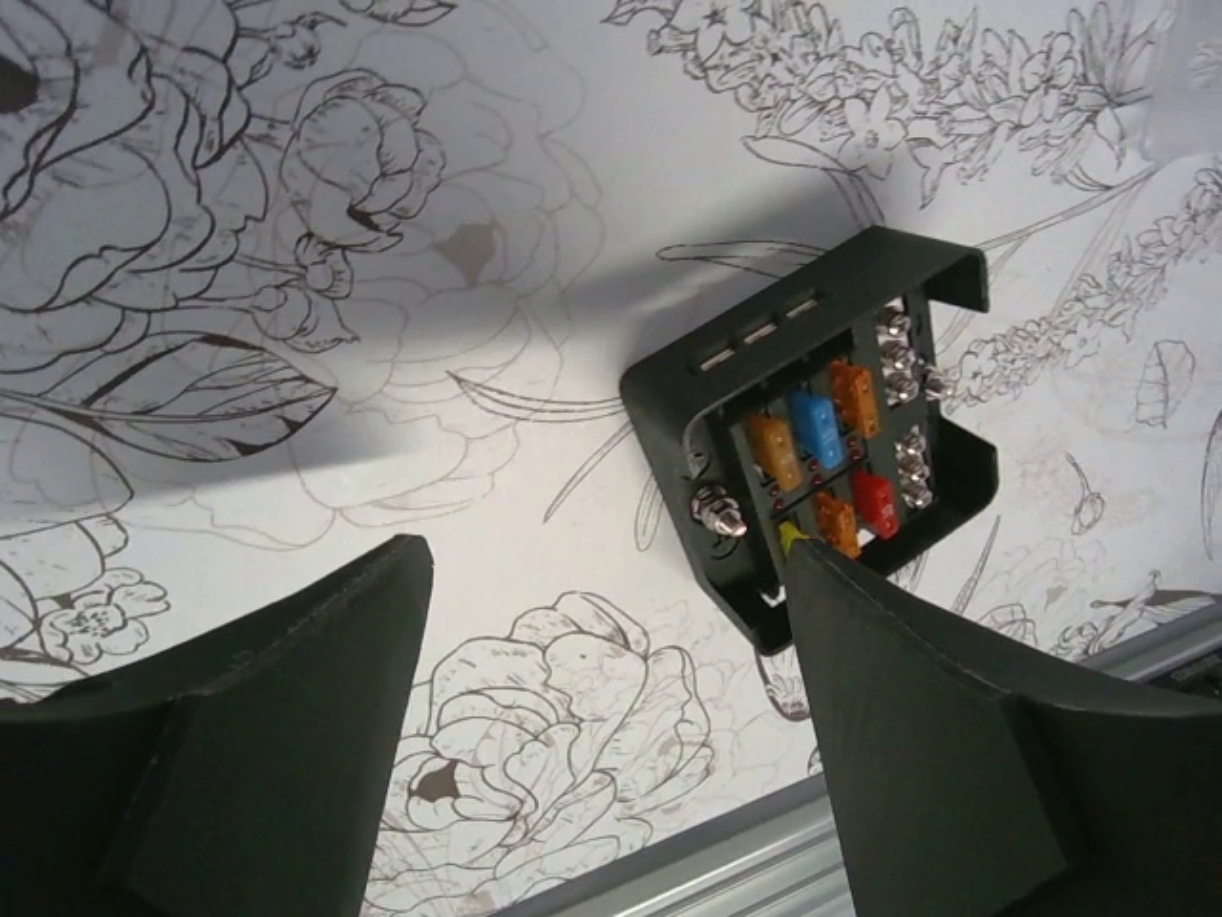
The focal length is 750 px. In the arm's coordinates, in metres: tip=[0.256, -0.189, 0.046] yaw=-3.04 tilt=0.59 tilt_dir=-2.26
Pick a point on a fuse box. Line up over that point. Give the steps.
Fuse box: at (812, 440)
Where the gripper would land: (512, 464)
Gap right in the image ≈ 0.064 m
Gap up in the image ≈ 0.008 m
Image right, in the arm's axes = (cos(yaw), sin(yaw)) = (cos(-3.04), sin(-3.04)) = (-0.995, -0.101)
Image up, in the arm's axes = (-sin(yaw), cos(yaw)) = (0.101, -0.995)
Move = gap right × image right + gap up × image up = 0.064 × (-0.995, -0.101) + 0.008 × (0.101, -0.995) = (-0.063, -0.014) m
Target = tip + move = (0.256, -0.189) + (-0.063, -0.014) = (0.193, -0.203) m
Distance to move = √((-0.063)² + (-0.014)²) = 0.065 m
Lined up before moving (within 0.02 m)? 0.065 ≥ 0.02, so no
